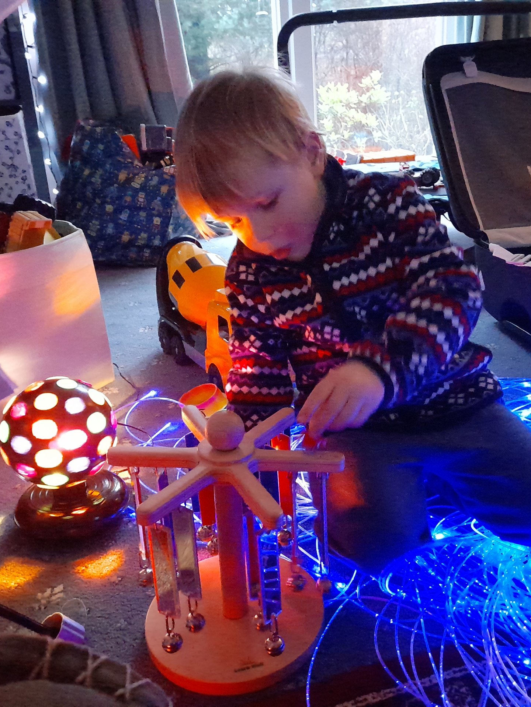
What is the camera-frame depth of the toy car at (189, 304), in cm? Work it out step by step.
Edges: (175, 237), (223, 390)
Real size parallel to the image plane ≈ 30.0 cm
Apparent size = √((223 - 175)² + (390 - 237)²) = 160 px
Focal length ≈ 680 px
Depth = focal length · real size / apparent size = 680 · 30.0 / 160 = 127.5 cm
